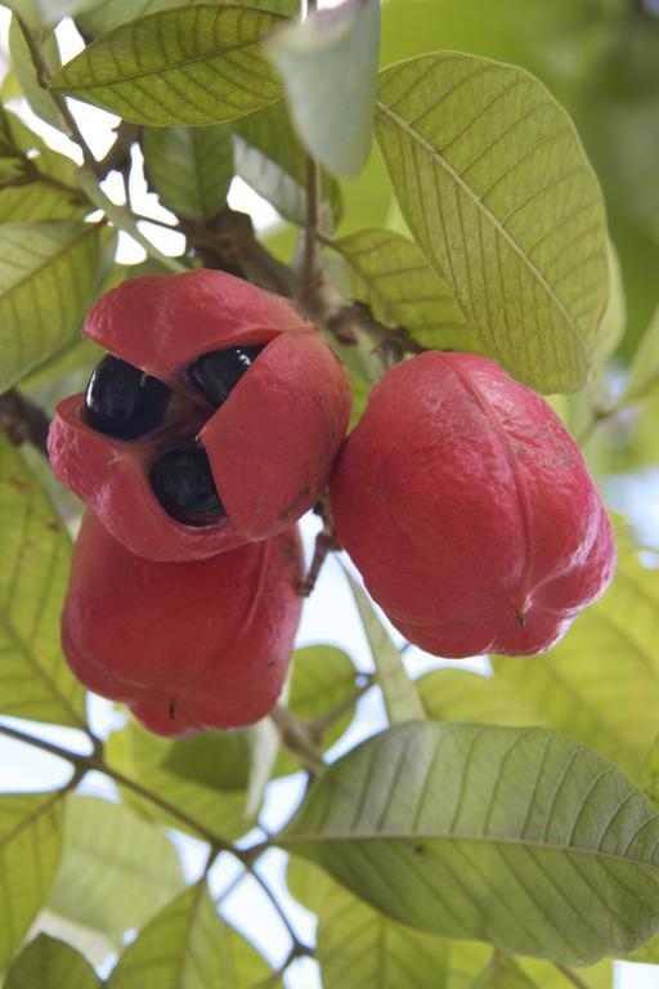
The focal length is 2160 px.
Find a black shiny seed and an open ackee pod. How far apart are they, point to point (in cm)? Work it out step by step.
Black shiny seed: pixel (124, 399), depth ≈ 54.9 cm
Open ackee pod: pixel (234, 434), depth ≈ 51.9 cm
Difference in the image plane ≈ 3.1 cm
Depth difference = 54.9 - 51.9 = 3.0 cm
Straight-line distance = √(difference in the image plane² + depth difference²) = √(3.1² + 3.0²) = 4.3 cm
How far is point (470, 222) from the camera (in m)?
0.56
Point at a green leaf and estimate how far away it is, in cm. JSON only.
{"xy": [500, 207], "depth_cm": 55.8}
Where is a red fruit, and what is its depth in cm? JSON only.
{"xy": [471, 509], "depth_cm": 52.9}
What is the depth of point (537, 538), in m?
0.53
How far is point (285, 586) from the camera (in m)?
0.59
